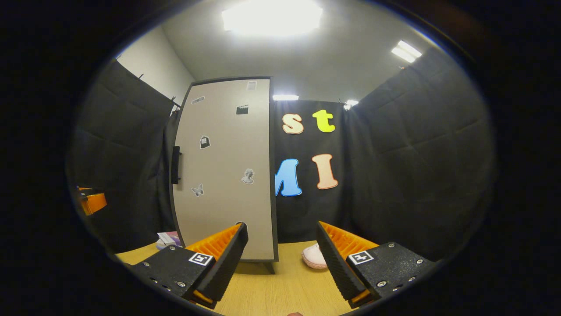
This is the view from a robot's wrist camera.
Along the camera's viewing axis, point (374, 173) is 25.7 inches out.
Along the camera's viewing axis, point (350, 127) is 35.6 inches out.
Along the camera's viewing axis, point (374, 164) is 26.2 inches out.
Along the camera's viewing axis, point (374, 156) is 26.3 inches out.
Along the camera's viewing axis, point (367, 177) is 27.4 inches out.
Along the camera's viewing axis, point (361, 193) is 28.4 inches out.
